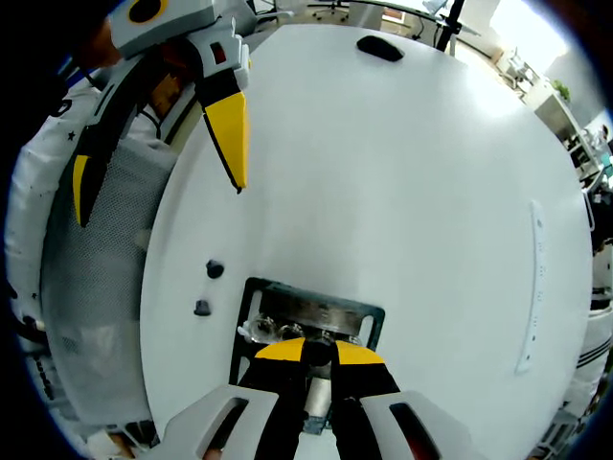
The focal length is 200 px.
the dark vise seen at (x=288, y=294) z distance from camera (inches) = 5.8
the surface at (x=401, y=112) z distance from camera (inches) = 8.8
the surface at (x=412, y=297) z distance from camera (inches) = 7.3
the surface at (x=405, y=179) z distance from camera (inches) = 8.1
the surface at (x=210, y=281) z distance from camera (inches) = 7.6
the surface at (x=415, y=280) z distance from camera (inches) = 7.4
